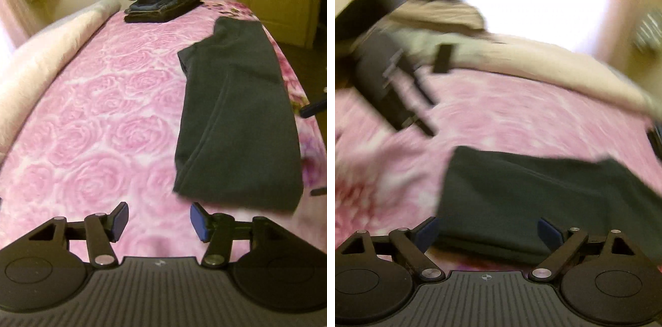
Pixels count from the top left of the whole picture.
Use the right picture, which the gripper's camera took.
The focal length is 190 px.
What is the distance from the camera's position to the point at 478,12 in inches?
23.36

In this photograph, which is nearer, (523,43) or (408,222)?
(408,222)

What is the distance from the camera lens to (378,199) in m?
0.22

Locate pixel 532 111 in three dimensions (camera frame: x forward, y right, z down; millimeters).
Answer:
(472, 88, -134)

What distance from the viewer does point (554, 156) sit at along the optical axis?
0.36 meters

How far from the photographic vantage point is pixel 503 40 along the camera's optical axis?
0.77m

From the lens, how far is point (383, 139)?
0.973 feet

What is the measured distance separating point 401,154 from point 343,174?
11.1 cm

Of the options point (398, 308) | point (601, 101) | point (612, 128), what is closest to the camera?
point (398, 308)

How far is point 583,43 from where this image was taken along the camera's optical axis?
1.53m

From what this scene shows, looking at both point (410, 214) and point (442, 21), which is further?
point (442, 21)

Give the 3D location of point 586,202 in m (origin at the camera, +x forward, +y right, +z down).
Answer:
(0.280, 0.147, 0.062)

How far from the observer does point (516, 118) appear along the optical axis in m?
0.43

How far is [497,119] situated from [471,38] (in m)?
0.48

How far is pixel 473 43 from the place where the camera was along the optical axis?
60.3 centimetres

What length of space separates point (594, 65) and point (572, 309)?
1203 millimetres

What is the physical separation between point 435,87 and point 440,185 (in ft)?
1.11

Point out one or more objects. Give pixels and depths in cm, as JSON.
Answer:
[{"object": "dark garment", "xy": [550, 198], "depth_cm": 26.7}, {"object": "cream blanket", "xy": [562, 67], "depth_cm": 66.0}]
